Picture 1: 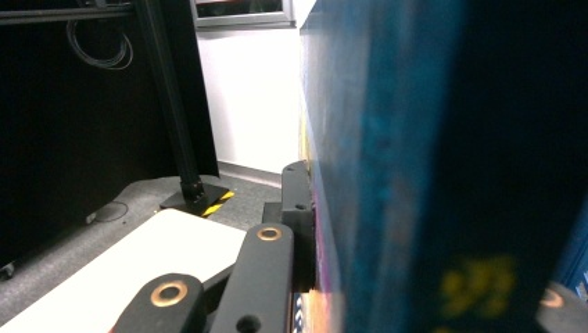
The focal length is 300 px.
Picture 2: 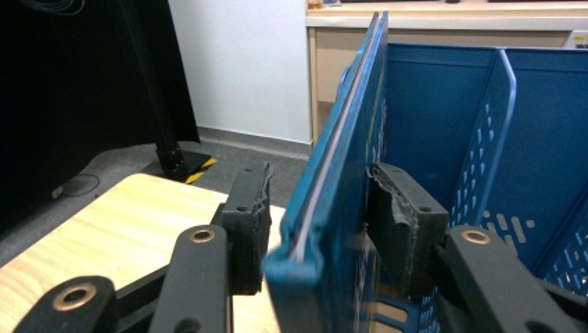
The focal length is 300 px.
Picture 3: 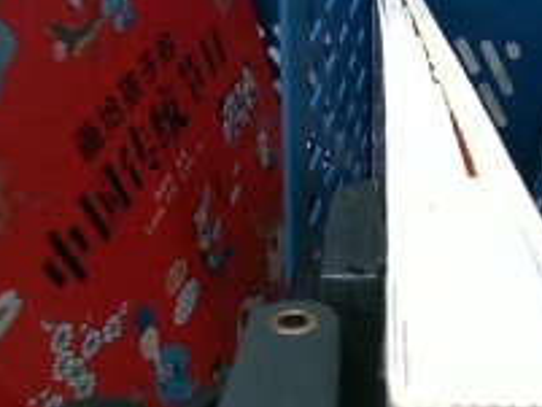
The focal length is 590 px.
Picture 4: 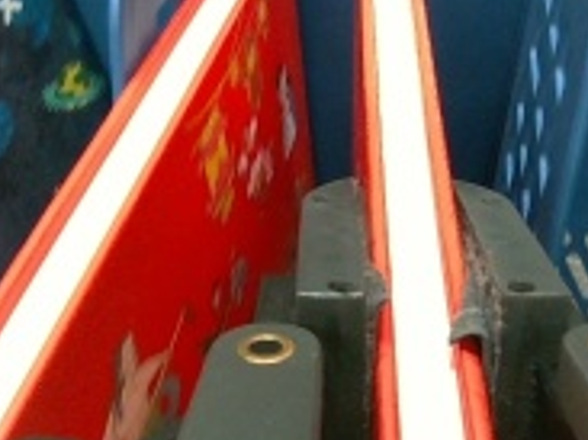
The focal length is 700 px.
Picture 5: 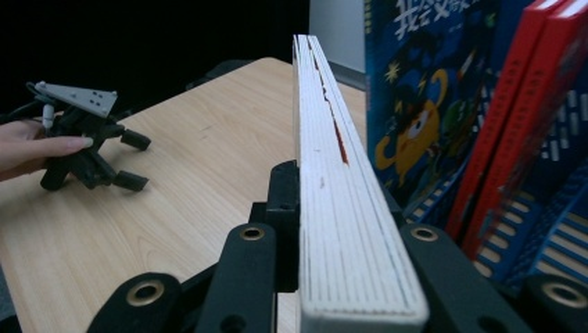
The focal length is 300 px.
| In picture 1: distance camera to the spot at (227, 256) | 58 centimetres |
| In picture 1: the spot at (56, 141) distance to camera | 133 centimetres |
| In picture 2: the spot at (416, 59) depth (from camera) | 22 centimetres |
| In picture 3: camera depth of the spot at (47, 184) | 15 centimetres |
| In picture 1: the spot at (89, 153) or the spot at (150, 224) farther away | The spot at (89, 153) |
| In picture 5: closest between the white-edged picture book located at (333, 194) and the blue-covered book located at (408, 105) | The white-edged picture book |
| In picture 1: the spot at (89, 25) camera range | 129 centimetres |
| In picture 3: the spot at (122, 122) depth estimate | 17 centimetres |
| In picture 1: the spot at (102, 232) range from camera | 161 centimetres |
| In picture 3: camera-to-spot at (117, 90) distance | 17 centimetres |
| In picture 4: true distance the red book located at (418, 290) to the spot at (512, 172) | 12 centimetres |
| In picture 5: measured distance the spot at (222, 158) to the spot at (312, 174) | 40 centimetres |
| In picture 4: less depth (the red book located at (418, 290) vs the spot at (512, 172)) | The red book located at (418, 290) |
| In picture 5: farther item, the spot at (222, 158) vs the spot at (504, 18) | The spot at (222, 158) |
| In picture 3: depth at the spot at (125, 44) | 17 centimetres |
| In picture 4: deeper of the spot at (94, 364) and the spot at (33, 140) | The spot at (33, 140) |
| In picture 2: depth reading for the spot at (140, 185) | 56 centimetres |
